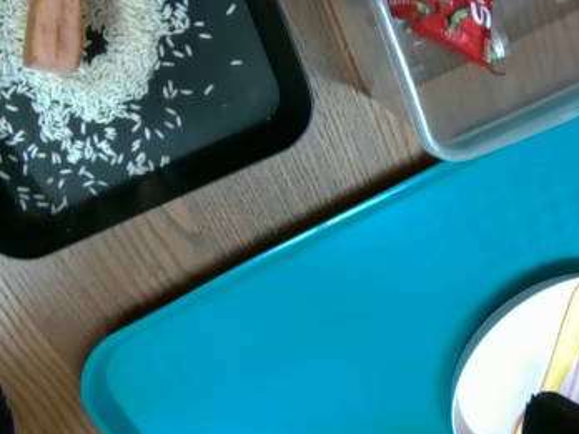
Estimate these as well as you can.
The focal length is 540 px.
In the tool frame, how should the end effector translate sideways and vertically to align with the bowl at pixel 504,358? Right by 17.6 cm, then down by 19.6 cm.
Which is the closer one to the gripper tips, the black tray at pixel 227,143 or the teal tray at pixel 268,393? The black tray.
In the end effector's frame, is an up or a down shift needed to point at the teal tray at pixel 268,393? Down.
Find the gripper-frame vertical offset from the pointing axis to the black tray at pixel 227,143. Down by 2.6 cm.
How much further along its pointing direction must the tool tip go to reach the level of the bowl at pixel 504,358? 24.5 cm.
